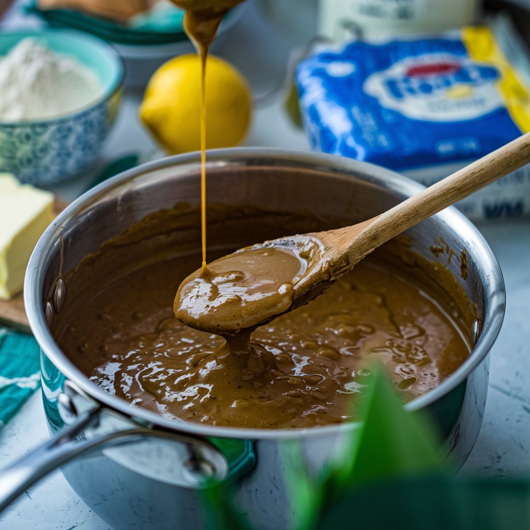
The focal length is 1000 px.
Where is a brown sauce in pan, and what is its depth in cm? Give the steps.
Position in the image: (280, 350)
Edges: (58, 340), (468, 340)
Apparent size = 468 - 58 = 410 px
True size ~ 19.9 cm
Distance = focal length * true size / apparent size = 1000 * 19.9 / 410 = 48.5 cm
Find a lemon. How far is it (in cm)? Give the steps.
Position in the image: (185, 105)
Edges: (140, 106), (250, 104)
Apparent size = sqrt((250 - 140)**2 + (106 - 104)**2) = 110 px
True size ~ 6.8 cm
Distance = focal length * true size / apparent size = 1000 * 6.8 / 110 = 61.8 cm
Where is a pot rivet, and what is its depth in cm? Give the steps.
Position in the image: (197, 471)
Edges: (182, 471), (215, 470)
Apparent size = sqrt((215 - 182)**2 + (471 - 470)**2) = 33 px
True size ~ 1.2 cm
Distance = focal length * true size / apparent size = 1000 * 1.2 / 33 = 36.4 cm
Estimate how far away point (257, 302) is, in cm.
43.9
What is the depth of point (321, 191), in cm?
51.3
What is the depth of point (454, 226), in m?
0.46
